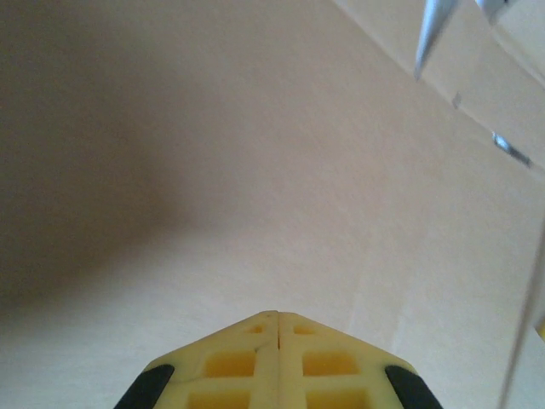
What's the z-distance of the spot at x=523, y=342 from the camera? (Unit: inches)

I'd say 16.4 inches.

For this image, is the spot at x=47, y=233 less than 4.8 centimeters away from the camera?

No

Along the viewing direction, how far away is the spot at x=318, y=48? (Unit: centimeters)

14.0 centimeters or so.

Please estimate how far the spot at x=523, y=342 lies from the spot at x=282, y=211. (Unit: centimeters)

~44.7 centimeters

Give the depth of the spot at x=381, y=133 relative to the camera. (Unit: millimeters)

Around 174 millimeters.

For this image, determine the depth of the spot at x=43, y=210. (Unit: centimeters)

Maybe 9.1 centimeters.

